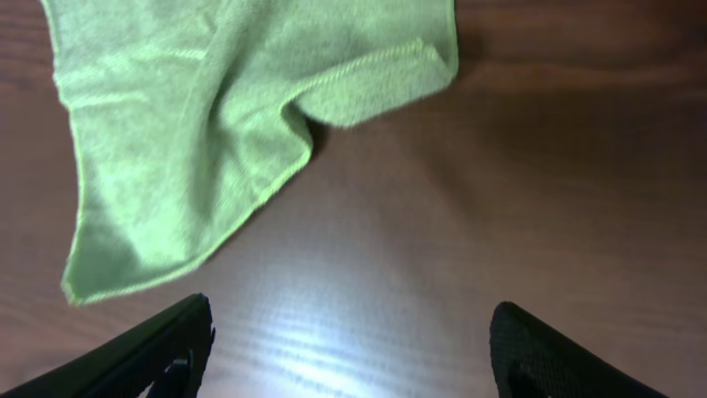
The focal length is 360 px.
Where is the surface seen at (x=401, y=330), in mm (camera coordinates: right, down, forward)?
(28, 73, 197)

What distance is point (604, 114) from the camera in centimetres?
17.4

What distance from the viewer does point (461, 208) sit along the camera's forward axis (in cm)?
19.0

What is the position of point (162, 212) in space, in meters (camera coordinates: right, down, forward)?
(-0.115, 0.010, 0.220)

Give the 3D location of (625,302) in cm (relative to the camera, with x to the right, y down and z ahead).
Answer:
(13.2, 5.0, 17.0)

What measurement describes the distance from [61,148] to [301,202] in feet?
0.642

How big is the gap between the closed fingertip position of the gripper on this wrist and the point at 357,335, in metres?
0.117

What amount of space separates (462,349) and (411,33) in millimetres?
172

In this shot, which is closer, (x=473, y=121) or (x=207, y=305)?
(x=207, y=305)

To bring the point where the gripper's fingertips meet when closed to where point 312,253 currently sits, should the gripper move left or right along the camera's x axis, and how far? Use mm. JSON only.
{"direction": "left", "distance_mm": 22}

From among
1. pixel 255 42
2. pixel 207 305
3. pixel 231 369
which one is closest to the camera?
pixel 207 305

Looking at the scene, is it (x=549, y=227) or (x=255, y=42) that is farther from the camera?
(x=255, y=42)

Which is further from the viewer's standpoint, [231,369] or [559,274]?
[231,369]

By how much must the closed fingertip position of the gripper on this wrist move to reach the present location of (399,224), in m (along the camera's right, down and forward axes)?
(0.027, -0.020, 0.104)

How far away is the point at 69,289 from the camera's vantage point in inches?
8.21

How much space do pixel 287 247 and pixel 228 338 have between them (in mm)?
72

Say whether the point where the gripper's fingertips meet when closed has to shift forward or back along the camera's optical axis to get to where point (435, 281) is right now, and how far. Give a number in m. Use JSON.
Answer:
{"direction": "forward", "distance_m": 0.098}

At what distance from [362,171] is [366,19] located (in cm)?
8.5

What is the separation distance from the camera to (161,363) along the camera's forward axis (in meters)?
0.072

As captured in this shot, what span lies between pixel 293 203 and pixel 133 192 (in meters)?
0.116

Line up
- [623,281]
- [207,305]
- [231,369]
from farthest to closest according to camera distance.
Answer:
1. [231,369]
2. [623,281]
3. [207,305]

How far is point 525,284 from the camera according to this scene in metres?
0.182

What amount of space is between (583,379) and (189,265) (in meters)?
0.215

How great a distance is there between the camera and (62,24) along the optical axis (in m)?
0.261

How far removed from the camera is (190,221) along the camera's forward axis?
217 millimetres

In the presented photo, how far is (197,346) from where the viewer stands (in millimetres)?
87

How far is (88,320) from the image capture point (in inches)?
9.99
